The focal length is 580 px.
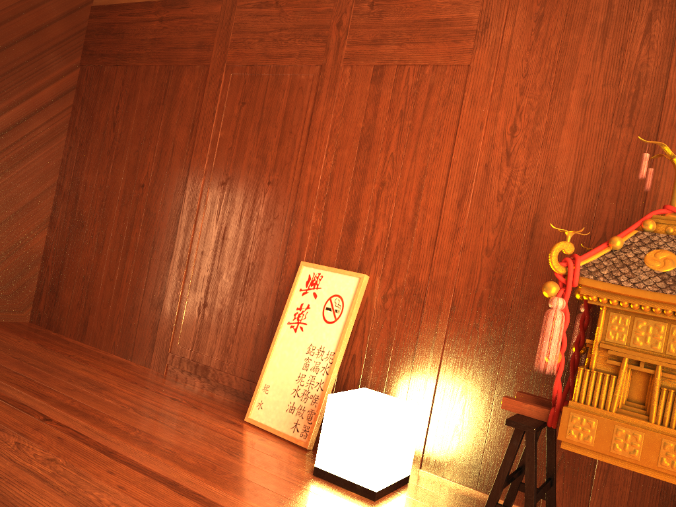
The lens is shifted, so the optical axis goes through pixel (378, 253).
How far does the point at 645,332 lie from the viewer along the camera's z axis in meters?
1.74

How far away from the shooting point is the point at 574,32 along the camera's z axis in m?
2.39

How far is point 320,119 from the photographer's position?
295cm

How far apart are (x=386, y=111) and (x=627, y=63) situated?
41.8 inches

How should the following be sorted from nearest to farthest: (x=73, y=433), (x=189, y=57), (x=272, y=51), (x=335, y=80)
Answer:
1. (x=73, y=433)
2. (x=335, y=80)
3. (x=272, y=51)
4. (x=189, y=57)

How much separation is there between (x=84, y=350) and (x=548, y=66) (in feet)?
9.93

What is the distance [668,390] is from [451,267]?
3.46 ft

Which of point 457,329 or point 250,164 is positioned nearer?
point 457,329

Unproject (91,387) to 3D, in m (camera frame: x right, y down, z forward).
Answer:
(-1.38, 0.65, 2.80)

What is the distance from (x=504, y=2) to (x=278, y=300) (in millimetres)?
1748

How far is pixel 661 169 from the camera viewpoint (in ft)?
7.10

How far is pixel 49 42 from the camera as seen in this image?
3.81 m

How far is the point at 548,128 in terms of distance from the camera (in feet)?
7.86

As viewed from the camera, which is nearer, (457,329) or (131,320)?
(457,329)

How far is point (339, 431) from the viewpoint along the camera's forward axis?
7.24 ft

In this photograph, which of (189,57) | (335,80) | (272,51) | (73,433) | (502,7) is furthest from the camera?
(189,57)

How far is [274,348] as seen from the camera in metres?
2.80

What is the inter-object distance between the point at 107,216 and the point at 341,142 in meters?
1.77

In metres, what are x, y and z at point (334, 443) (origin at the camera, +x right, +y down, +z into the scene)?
(-0.17, 0.72, 2.21)

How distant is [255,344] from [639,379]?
6.26 feet

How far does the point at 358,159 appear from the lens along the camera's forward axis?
9.27 ft

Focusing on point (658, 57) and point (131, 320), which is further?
point (131, 320)

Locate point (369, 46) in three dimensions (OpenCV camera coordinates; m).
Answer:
(-0.05, -1.01, 2.86)
